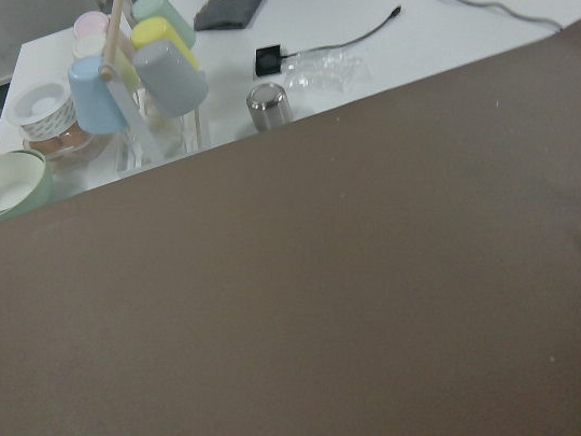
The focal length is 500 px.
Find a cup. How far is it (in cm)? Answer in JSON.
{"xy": [178, 88], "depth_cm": 58.8}
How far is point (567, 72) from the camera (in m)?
0.511
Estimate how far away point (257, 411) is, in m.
0.351
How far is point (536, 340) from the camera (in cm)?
34.1
